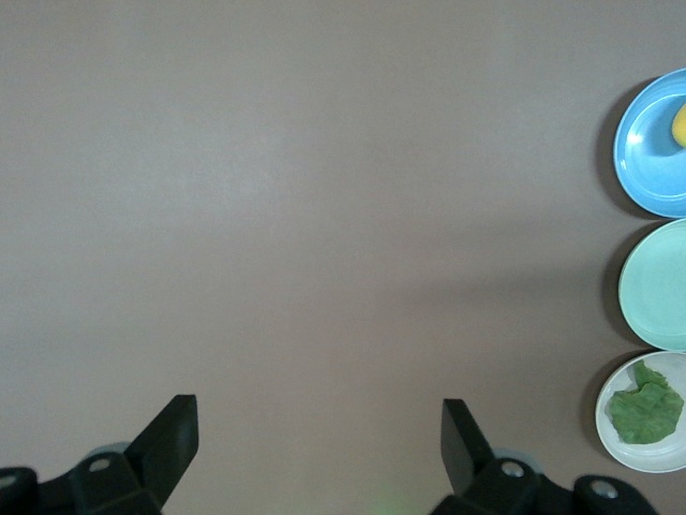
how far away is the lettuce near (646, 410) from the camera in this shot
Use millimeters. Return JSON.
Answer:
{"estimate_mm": 630}
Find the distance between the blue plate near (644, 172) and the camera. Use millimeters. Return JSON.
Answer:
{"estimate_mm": 579}
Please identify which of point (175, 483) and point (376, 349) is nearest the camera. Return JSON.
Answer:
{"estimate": "point (175, 483)"}
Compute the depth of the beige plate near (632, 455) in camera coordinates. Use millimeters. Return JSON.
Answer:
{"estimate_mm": 649}
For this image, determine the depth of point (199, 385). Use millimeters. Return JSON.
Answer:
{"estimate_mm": 653}
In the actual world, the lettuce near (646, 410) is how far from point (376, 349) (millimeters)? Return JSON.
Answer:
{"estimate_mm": 424}
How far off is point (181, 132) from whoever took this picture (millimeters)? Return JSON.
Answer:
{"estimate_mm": 589}
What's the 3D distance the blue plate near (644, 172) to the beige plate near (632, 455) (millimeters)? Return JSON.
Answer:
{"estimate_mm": 437}
